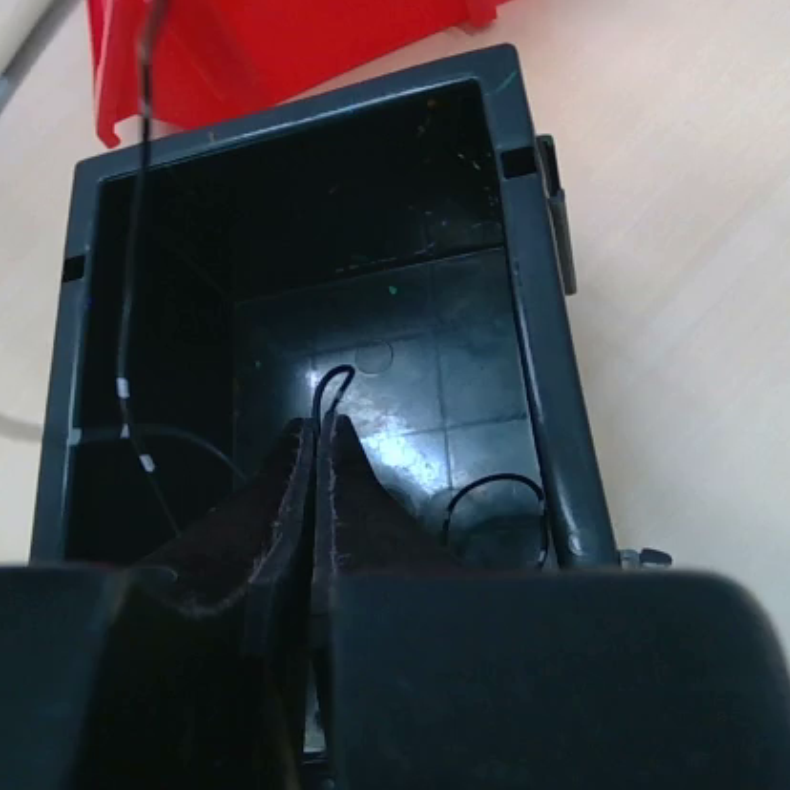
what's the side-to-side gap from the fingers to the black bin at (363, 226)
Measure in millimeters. For the black bin at (363, 226): 11 mm right.
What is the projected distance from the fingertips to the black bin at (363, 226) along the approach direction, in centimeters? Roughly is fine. 9 cm ahead.
